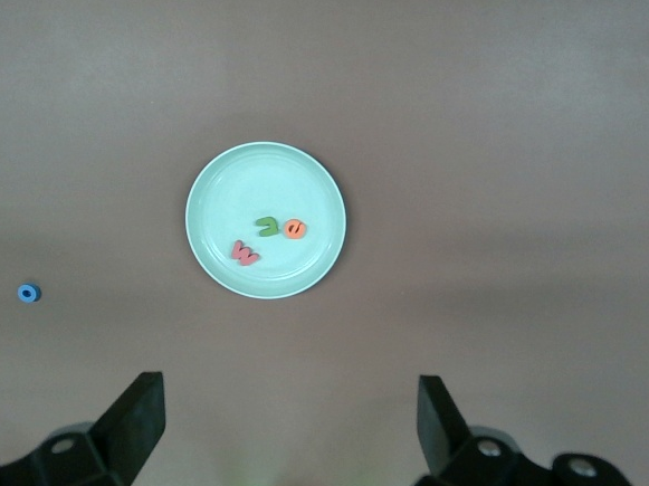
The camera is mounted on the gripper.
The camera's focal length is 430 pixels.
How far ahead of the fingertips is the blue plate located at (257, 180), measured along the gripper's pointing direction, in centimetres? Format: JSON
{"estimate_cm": 38.9}
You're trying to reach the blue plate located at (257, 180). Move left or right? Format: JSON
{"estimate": "left"}
